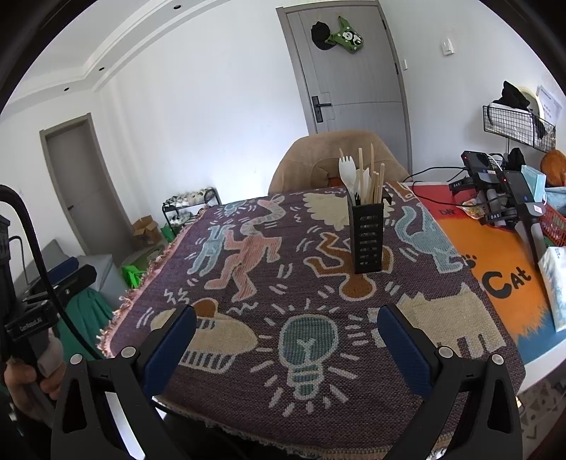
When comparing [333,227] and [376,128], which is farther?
[376,128]

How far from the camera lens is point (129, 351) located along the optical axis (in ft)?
0.20

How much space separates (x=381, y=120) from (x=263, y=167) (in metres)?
1.13

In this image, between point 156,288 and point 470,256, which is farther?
point 156,288

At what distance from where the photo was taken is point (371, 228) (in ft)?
0.97

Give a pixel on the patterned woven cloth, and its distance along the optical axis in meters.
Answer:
(283,283), 0.366 meters

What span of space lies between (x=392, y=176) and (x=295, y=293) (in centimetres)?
58.2

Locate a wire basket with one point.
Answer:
(518,127)

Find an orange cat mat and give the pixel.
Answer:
[495, 269]

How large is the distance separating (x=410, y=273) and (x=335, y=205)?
0.31 metres

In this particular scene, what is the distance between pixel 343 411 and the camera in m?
0.17

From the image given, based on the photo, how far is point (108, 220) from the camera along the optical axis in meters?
2.03

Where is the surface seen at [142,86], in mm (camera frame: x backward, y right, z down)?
(-1459, -1525, -1659)

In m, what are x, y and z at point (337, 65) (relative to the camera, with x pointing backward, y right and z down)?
(-1.265, 0.405, -1.406)

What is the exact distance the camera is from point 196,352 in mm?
274

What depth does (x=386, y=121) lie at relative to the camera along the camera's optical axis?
1.47 meters

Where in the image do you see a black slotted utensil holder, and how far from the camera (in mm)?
[366,236], 303 mm

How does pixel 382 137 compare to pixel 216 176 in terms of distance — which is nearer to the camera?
pixel 382 137

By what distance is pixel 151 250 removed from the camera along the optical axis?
234.6 centimetres

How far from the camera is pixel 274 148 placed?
1779 mm

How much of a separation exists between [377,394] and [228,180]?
210.4cm
